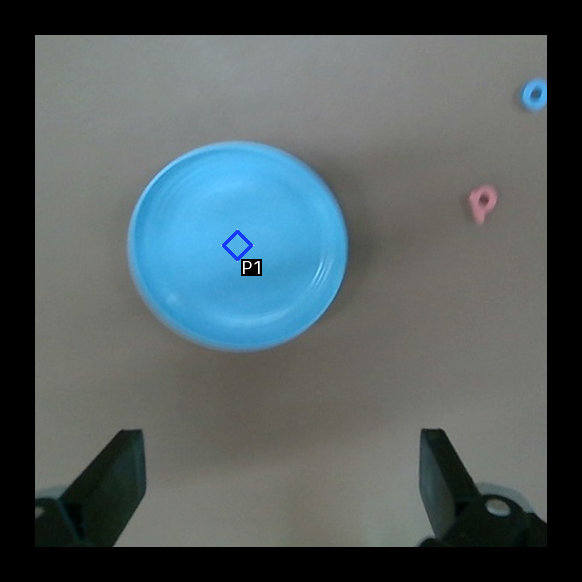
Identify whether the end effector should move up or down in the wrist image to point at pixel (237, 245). Up
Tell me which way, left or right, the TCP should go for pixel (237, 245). Left
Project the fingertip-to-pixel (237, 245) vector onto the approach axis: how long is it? Approx. 28.8 centimeters
